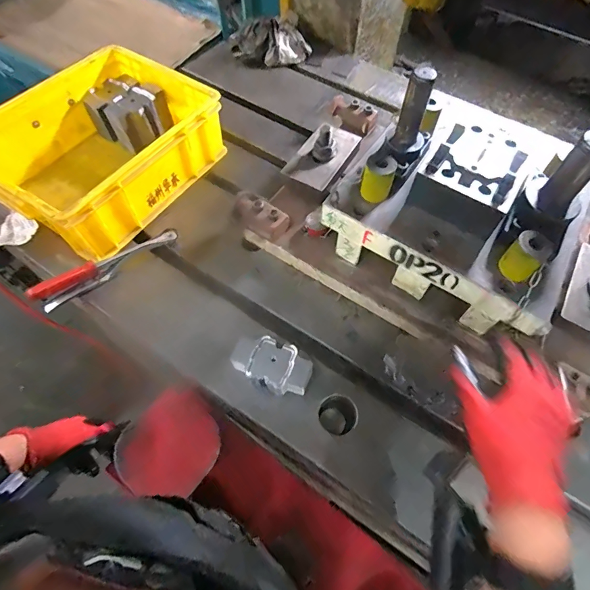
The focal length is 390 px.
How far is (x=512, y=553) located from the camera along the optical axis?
291 millimetres

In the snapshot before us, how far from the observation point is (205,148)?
73.9 cm

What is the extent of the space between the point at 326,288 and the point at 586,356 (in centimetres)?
38.8

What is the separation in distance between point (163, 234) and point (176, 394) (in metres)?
0.267

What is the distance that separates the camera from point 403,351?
55.6cm

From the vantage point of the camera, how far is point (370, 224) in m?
0.531

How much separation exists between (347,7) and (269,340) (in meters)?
0.847

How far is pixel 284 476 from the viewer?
631 millimetres

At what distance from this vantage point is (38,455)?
0.537m

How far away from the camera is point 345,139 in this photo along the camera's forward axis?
0.704 m

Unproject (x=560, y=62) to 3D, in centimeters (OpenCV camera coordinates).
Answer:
(115.0, -100.7, 158.3)

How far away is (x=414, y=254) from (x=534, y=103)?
4.259ft

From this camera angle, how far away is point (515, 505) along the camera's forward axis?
30.2 cm

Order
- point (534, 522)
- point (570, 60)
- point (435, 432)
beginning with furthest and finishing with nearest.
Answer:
point (570, 60) > point (435, 432) > point (534, 522)

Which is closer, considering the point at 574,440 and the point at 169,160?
the point at 574,440

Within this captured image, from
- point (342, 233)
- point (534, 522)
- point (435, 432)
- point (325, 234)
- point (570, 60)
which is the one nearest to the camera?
point (534, 522)

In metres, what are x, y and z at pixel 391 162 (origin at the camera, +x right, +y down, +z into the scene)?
(0.128, -0.176, 0.506)

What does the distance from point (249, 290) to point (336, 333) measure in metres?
0.161

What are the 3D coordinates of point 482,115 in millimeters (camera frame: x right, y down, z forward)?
(432, -415, 861)

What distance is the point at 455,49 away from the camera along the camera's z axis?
1.574 meters

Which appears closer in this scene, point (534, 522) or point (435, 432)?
point (534, 522)

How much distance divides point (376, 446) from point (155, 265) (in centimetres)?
43.8

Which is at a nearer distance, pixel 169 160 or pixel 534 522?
pixel 534 522
